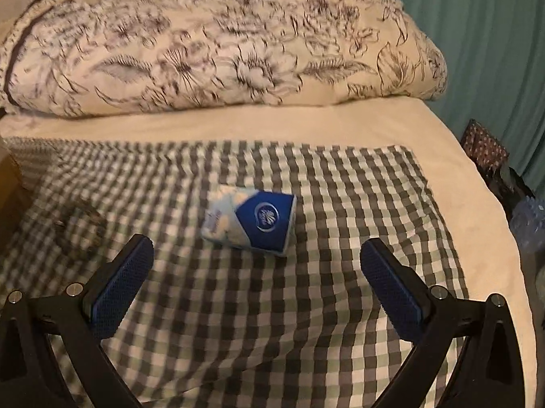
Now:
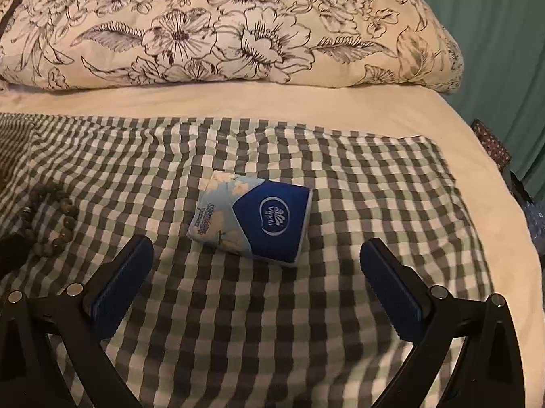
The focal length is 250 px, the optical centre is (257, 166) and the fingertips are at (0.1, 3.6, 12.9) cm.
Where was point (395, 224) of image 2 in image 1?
[368, 221]
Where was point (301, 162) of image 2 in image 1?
[289, 174]
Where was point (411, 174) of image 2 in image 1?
[385, 179]
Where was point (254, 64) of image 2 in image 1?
[249, 90]
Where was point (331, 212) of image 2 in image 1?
[313, 213]
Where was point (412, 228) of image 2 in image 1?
[383, 223]
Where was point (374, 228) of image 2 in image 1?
[348, 224]
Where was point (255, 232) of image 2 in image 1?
[252, 230]
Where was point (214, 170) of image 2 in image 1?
[219, 184]
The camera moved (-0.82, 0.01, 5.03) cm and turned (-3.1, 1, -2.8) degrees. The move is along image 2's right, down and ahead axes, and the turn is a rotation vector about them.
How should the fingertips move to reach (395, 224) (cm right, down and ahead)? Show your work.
Same point in image 1: (368, 221)
Lens distortion: too large to triangulate
Estimated depth ≈ 16.3 cm
Right of the camera ≈ 10.3 cm
Down from the camera ≈ 4.4 cm
From the fingertips = (right, down, depth) - fingertips = (10.3, 4.4, 16.3) - (0.1, 3.6, 12.9) = (10.2, 0.8, 3.4) cm
Would the fingertips close on that exact spot? no
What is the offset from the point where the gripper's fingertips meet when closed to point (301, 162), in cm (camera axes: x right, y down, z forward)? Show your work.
Same point in image 1: (289, 174)
Lens distortion: small
With the camera's turn undone = (289, 174) rotated by (3.1, -1, 2.8) degrees = (284, 162)
Disparity in x = 284 - 301 = -17 px
Pixels from centre = 284 - 257 = 27 px
Depth = (focal length · move right - pixels from centre · move ahead) / disparity = (250 · (-0.82) - 27 · 5.03) / (-17) = (-205 - 135.81) / (-17) = -340.81 / (-17) = 20.0 cm
Right of the camera = (x - centre x) · depth / focal length = (301 - 257) · 20.0 / 250 = 3.5 cm
Down from the camera = (y - centre y) · depth / focal length = (162 - 166) · 20.0 / 250 = -0.3 cm
From the fingertips = (right, down, depth) - fingertips = (3.5, -0.3, 20.0) - (0.1, 3.6, 12.9) = (3.4, -3.9, 7.1) cm
Would the fingertips close on that exact spot? no
